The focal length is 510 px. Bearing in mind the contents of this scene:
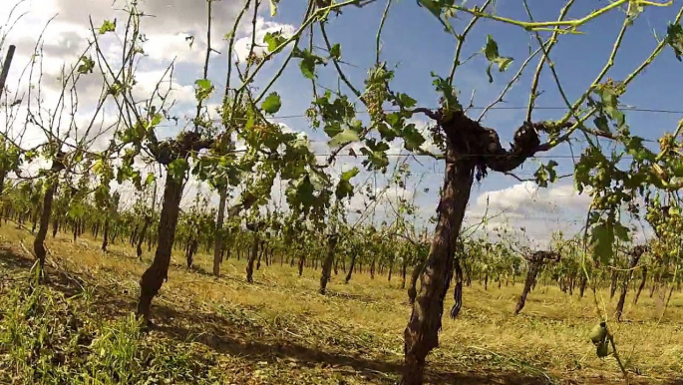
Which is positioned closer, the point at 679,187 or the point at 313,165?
the point at 313,165

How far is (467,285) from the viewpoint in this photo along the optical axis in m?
28.5

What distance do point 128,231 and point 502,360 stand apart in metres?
28.6

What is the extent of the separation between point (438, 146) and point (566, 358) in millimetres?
4103

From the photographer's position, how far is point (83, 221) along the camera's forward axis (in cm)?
3261

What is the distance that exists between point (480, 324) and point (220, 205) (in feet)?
27.3

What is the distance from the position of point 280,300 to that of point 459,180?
6.70 m

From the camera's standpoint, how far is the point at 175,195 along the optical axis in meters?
5.82

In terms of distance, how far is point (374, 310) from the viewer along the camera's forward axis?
36.8 feet

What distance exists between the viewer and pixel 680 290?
109ft

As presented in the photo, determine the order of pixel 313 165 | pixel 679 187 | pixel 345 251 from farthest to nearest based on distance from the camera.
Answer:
1. pixel 345 251
2. pixel 679 187
3. pixel 313 165

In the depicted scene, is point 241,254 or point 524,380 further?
point 241,254

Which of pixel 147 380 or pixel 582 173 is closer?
pixel 582 173

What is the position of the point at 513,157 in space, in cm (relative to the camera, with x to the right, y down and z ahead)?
(131, -27, 389)

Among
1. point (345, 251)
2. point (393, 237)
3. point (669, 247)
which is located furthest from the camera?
point (345, 251)

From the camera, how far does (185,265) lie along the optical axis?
1841 centimetres

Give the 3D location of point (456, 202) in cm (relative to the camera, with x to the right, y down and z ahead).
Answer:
(87, 8, 390)

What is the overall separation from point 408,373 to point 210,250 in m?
35.3

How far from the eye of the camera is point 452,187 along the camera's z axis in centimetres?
394

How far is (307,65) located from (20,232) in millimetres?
16797

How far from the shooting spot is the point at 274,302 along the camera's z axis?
933 centimetres

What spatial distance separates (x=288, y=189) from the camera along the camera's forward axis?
5.66 feet

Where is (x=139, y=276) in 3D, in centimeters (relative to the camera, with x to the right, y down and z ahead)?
(-375, 156, 949)
